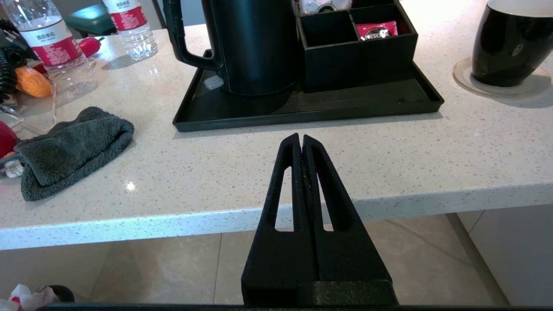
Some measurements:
distance camera the spot at pixel (278, 82)
[inches] 17.0
Quick one: depth of the spot at pixel (448, 274)? [inches] 41.8
With the spot at pixel (131, 83) as zero, what's the depth of the spot at pixel (520, 244)? [inches] 13.2
If you measured from the camera, would the spot at pixel (106, 30) or the spot at pixel (465, 253) be closer? spot at pixel (465, 253)
What distance separates the spot at pixel (319, 133) from the camera? [inches] 14.2
What's the distance between the spot at pixel (520, 244) and the spot at pixel (319, 133)? [inches] 35.4
